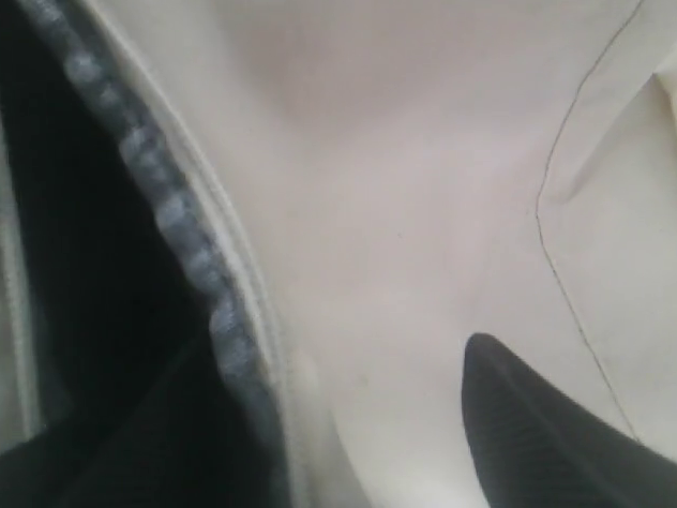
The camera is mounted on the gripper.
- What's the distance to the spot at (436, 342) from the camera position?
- About 218mm
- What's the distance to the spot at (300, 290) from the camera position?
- About 202mm
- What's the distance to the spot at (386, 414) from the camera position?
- About 213mm
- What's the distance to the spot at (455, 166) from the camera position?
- About 219mm
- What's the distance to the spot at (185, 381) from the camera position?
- About 101mm
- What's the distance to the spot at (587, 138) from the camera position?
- About 228mm
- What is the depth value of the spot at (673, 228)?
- About 230mm
